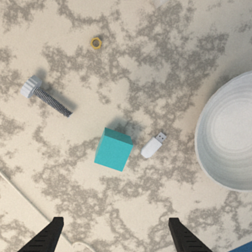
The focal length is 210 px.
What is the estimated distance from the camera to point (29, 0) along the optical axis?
0.251 meters

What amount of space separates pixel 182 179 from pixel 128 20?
0.238 m

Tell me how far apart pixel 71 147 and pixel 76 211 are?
106 millimetres

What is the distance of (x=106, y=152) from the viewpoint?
267 millimetres

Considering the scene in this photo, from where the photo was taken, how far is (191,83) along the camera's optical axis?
0.292 metres

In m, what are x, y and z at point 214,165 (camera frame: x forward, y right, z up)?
(0.302, 0.125, -0.055)

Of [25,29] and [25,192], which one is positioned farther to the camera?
[25,192]

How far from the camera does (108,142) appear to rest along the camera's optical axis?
0.263 metres

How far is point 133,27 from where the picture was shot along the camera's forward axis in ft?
0.879

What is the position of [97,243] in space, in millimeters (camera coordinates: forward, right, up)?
(348, -47, -195)

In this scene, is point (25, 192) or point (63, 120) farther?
point (25, 192)

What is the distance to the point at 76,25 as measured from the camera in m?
0.262

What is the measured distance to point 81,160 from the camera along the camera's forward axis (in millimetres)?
308

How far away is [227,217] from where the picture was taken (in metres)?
0.353

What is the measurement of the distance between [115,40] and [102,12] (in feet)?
0.115

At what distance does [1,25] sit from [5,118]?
0.117 meters
